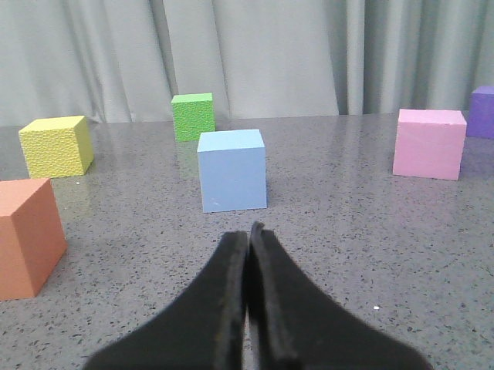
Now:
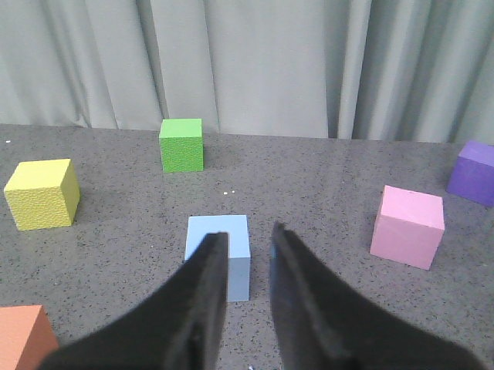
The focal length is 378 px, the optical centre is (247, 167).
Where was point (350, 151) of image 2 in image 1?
[362, 120]
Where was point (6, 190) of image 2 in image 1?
[21, 132]
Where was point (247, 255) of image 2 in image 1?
[261, 146]
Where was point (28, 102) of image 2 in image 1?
[47, 100]
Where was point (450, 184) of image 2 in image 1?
[469, 126]
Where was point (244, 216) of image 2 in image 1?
[257, 130]
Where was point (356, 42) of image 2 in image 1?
[356, 14]
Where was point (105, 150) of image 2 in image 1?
[119, 133]
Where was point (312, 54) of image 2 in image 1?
[315, 28]
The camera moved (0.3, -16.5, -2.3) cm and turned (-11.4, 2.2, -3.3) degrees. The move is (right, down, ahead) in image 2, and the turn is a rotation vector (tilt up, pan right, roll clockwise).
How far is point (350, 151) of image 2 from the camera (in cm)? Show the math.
Match in image 1: (362, 120)
Lens distortion: small
Without the rotation = (362, 120) rotated by (11.4, -2.2, 3.3) degrees = (356, 48)
Parallax in y = 48 - 151 = -103 px
Pixels from centre = 48 - 167 = -119 px
Depth = (focal length · move down - pixels from centre · move ahead) / parallax = (378 · (-16.5) - (-119) · (-2.3)) / (-103) = (-6237 - 273.7) / (-103) = -6510.7 / (-103) = 63.2 cm
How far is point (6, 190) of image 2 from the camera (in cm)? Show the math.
Match in image 1: (21, 132)
Lens distortion: small
Without the rotation = (21, 132) rotated by (11.4, -2.2, 3.3) degrees = (-5, 37)
Parallax in y = 37 - 190 = -153 px
Pixels from centre = 37 - 167 = -130 px
Depth = (focal length · move down - pixels from centre · move ahead) / parallax = (378 · (-16.5) - (-130) · (-2.3)) / (-153) = (-6237 - 299) / (-153) = -6536 / (-153) = 42.7 cm
